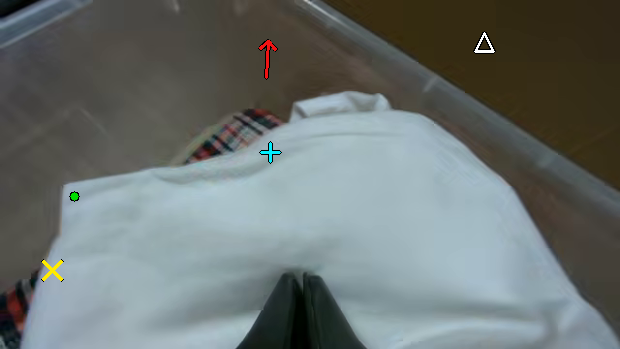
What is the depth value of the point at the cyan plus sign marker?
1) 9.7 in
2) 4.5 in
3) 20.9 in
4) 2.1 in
2
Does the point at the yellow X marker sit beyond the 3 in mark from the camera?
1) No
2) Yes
2
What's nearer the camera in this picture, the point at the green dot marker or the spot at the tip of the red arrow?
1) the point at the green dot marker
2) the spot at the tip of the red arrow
1
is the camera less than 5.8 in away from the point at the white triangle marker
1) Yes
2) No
2
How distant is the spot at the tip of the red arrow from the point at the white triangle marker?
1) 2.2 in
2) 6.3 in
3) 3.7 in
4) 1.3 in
2
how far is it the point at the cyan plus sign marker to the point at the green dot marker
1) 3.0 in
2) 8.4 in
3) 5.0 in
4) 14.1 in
1
